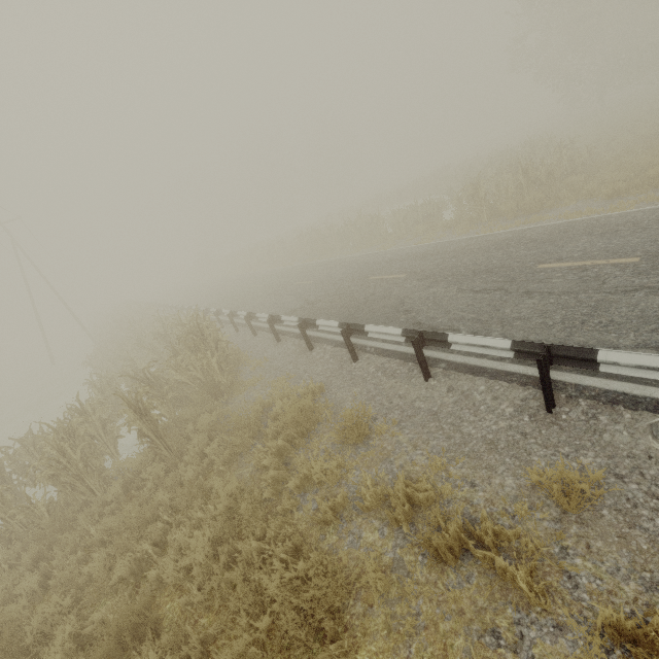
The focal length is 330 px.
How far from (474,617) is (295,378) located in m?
5.89

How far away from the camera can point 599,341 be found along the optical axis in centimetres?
487

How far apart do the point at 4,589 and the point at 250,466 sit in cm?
419

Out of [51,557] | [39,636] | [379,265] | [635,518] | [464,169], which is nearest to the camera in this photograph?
[635,518]

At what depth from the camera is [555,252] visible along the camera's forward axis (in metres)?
7.98

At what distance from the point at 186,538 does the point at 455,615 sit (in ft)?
12.1

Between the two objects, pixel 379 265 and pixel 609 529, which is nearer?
pixel 609 529

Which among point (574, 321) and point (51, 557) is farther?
point (51, 557)

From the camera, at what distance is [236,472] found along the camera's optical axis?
6.10 m

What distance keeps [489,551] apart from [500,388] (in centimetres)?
246

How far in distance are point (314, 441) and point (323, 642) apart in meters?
2.61

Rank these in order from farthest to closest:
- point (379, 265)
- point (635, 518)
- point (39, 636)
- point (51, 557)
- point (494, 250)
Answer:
point (379, 265) → point (494, 250) → point (51, 557) → point (39, 636) → point (635, 518)

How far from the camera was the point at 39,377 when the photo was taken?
30.4m

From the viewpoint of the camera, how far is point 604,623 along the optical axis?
2.37 meters

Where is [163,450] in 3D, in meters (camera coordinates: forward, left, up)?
(6.87, 3.47, -2.52)

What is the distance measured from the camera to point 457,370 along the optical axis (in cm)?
583

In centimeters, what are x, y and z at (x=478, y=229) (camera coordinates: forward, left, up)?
(1358, -613, 414)

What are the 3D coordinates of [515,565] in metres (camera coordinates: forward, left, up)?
(3.06, -1.73, -2.20)

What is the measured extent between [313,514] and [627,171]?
49.1 feet

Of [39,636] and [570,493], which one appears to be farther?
[39,636]

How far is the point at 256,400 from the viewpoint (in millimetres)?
8008

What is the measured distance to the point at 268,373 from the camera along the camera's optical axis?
9.14m
